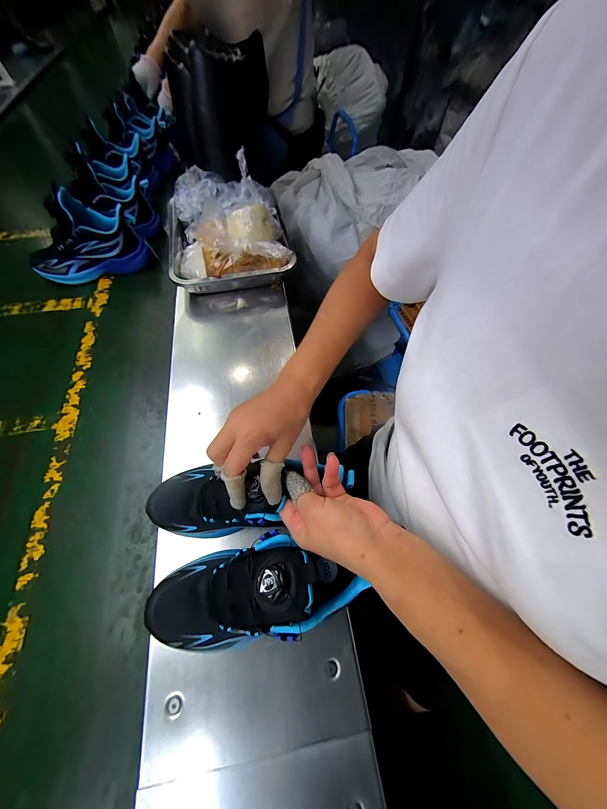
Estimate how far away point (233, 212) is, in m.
0.538
